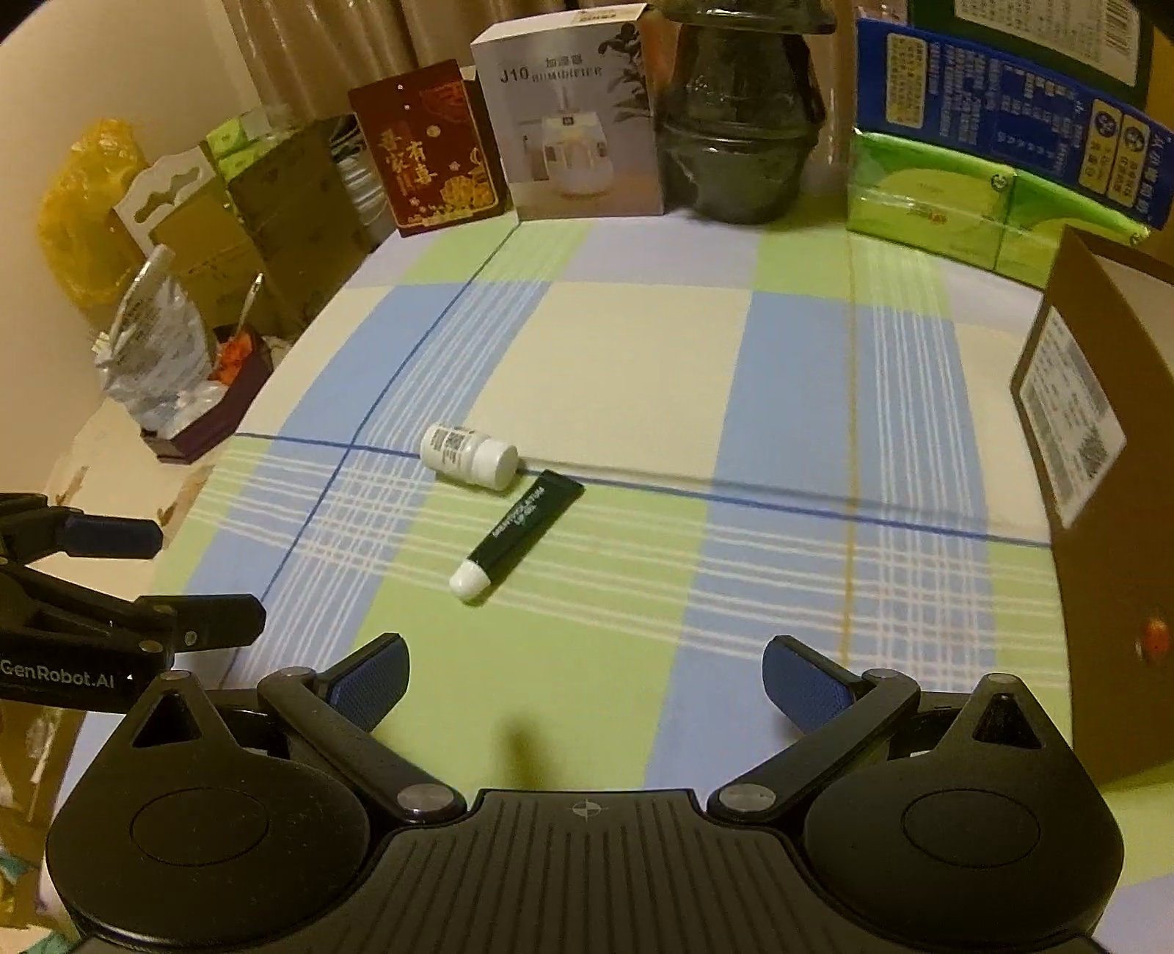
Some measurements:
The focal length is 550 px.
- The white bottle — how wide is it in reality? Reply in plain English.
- A grasp on the white bottle requires a jaw opening of about 2.6 centimeters.
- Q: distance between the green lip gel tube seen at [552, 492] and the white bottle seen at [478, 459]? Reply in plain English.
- Measured point to point, the green lip gel tube seen at [552, 492] and the white bottle seen at [478, 459] are 4.0 centimeters apart.
